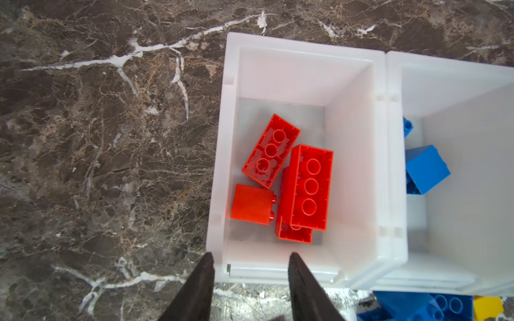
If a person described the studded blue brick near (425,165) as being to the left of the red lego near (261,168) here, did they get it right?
No

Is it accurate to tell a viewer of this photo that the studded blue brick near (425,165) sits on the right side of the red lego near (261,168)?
Yes

